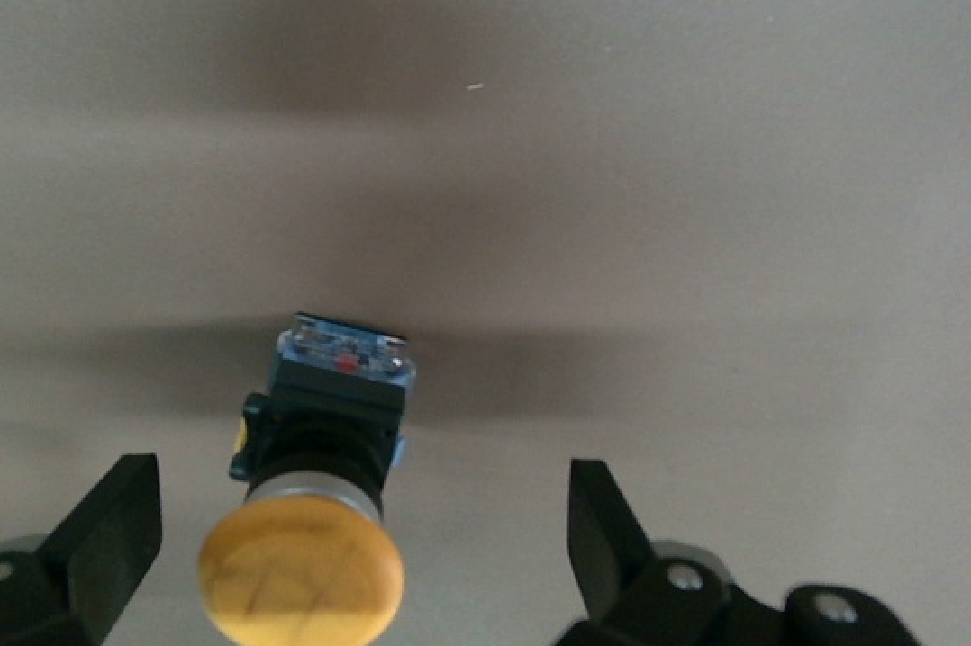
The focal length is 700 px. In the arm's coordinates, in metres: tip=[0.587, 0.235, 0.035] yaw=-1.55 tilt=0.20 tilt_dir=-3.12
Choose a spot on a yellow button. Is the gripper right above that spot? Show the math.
Yellow button: pixel (301, 569)
Where the gripper would land: (371, 477)
Gap right in the image ≈ -0.011 m
Gap up in the image ≈ 0.008 m, after correcting for the viewing angle (in raw pixels, the point is below the landing spot)
Image right, in the arm's axes = (cos(yaw), sin(yaw)) = (cos(-1.55), sin(-1.55)) = (0.021, -1.000)
Image up, in the arm's axes = (-sin(yaw), cos(yaw)) = (1.000, 0.021)
Move = gap right * image right + gap up * image up = -0.011 * (0.021, -1.000) + 0.008 * (1.000, 0.021) = (0.008, 0.011) m
Target = tip + move = (0.587, 0.235) + (0.008, 0.011) = (0.595, 0.246) m
Distance to move = sqrt(0.008^2 + 0.011^2) = 0.014 m
Lined up (within 0.02 m)? 0.014 < 0.02, so yes
